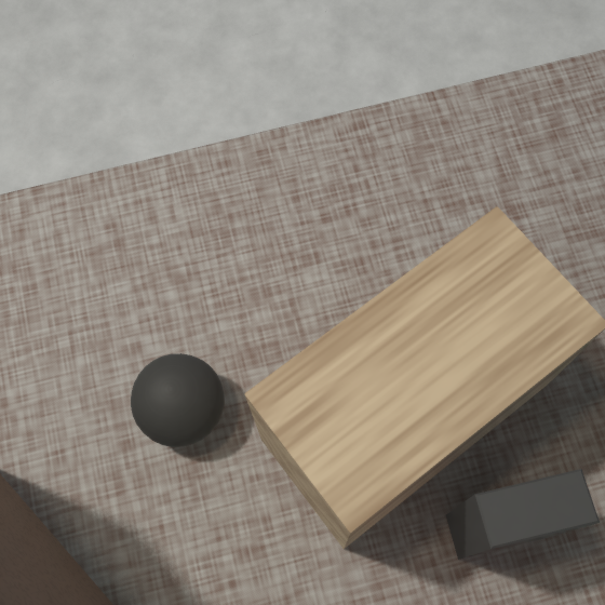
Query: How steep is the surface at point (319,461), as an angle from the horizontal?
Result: 0 degrees.
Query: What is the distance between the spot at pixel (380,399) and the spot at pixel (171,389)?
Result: 10 centimeters.
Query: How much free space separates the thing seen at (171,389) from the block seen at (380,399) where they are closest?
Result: 2 centimeters.
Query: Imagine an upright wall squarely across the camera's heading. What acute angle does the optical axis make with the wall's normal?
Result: 70 degrees.
